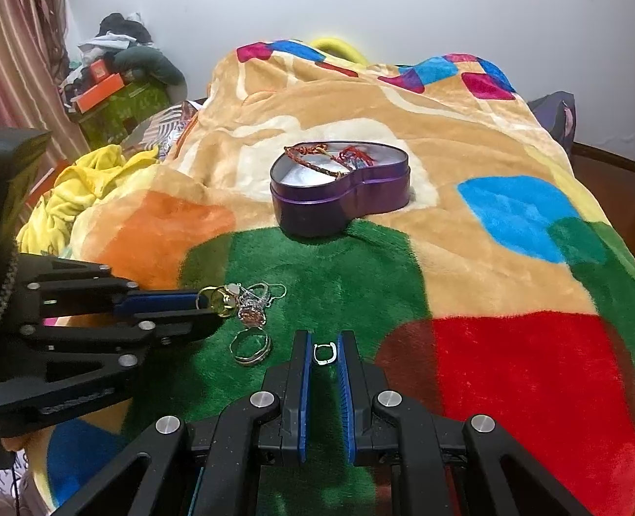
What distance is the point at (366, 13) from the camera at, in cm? 104.6
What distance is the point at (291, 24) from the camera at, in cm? 116.2
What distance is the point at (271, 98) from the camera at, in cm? 38.4
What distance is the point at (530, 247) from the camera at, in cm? 15.5
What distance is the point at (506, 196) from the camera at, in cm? 19.8
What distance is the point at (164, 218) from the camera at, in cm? 22.5
